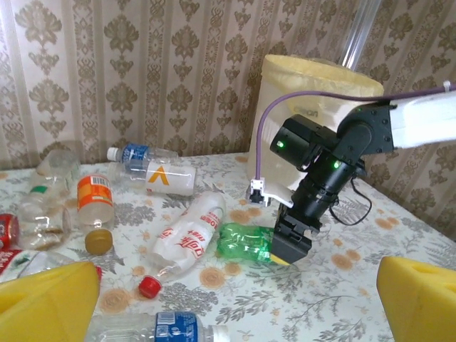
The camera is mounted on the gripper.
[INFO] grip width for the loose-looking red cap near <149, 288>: 27 mm
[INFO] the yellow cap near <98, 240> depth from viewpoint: 426 mm
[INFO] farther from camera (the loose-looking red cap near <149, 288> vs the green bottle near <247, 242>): the green bottle
